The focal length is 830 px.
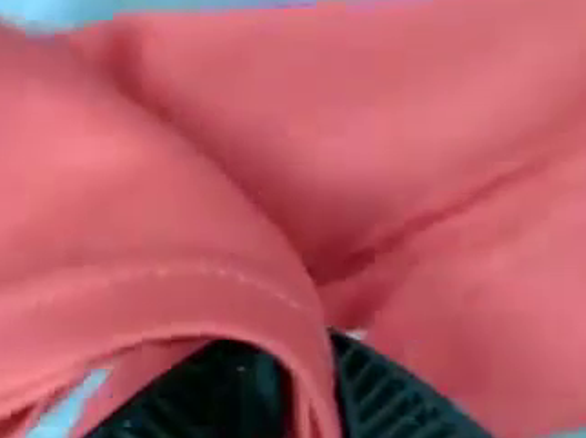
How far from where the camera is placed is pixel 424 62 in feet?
0.60

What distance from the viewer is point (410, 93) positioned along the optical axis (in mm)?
182

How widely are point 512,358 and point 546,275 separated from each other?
0.02 m

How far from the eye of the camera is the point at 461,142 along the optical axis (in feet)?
0.60

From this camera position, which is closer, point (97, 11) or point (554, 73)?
point (554, 73)

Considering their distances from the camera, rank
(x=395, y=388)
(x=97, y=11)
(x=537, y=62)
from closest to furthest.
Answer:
1. (x=395, y=388)
2. (x=537, y=62)
3. (x=97, y=11)

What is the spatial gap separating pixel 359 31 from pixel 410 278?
58mm

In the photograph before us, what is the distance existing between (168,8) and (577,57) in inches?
4.20

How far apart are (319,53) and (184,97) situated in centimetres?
3.1

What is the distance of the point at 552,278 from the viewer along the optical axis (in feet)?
0.63

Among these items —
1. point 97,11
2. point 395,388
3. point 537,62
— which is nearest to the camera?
point 395,388

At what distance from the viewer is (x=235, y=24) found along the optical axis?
0.18 metres

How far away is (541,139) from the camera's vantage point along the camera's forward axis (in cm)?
18.6

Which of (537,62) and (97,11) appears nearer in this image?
(537,62)

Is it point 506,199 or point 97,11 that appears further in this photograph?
point 97,11

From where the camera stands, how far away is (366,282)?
19.3cm

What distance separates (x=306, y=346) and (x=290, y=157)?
7.4 centimetres

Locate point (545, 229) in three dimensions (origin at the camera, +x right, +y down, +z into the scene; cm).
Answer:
(5.9, 0.3, 19.1)

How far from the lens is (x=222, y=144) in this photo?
18.3cm

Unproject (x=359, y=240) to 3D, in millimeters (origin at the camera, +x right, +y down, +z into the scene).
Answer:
(15, 5, 191)

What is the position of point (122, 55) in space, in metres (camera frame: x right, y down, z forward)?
(-0.037, -0.036, 0.182)

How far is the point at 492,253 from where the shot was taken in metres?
0.19

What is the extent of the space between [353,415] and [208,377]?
0.02m
